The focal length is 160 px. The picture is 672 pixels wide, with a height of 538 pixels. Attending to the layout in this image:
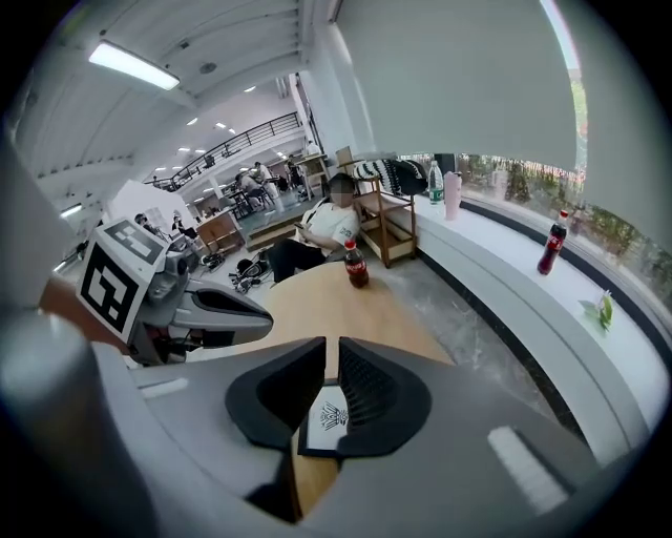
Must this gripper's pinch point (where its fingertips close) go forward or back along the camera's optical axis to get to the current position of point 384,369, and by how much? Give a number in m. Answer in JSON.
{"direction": "back", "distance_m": 0.037}

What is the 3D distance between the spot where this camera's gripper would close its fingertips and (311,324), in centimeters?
36.0

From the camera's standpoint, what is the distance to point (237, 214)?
4.271 m

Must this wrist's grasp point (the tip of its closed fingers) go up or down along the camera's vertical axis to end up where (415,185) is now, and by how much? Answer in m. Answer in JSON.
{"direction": "up", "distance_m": 0.517}

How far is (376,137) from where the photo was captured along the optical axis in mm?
1413

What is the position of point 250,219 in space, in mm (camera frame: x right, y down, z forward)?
(-2175, -1134, 3745)

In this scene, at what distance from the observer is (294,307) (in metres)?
0.516

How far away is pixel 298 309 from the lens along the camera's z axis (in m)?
0.501

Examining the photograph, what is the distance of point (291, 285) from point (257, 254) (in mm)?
1529

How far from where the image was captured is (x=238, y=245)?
9.429 ft

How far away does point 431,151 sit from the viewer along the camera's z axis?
83.7 centimetres

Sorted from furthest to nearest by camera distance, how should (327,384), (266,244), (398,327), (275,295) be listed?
(266,244) → (275,295) → (398,327) → (327,384)

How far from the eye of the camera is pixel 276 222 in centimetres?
266.0

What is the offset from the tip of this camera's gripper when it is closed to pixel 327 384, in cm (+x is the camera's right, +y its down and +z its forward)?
(-0.9, 20.3, 18.2)

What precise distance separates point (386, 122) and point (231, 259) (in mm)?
2952

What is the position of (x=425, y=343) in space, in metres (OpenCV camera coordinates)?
(0.199, 0.176, 0.299)

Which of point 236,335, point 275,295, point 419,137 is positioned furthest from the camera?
point 419,137

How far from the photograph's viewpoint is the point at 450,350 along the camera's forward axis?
24.69 inches

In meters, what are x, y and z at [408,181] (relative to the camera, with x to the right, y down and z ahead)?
(0.437, -0.483, 0.829)

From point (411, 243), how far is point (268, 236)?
2.181 m

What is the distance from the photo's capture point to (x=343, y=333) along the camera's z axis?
1.267ft

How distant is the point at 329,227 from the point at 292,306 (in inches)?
34.75

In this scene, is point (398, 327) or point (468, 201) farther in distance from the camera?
point (468, 201)

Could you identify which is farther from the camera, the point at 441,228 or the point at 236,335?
the point at 441,228

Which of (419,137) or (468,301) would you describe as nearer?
(468,301)

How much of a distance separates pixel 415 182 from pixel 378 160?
26.1cm

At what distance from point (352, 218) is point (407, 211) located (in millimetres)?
436
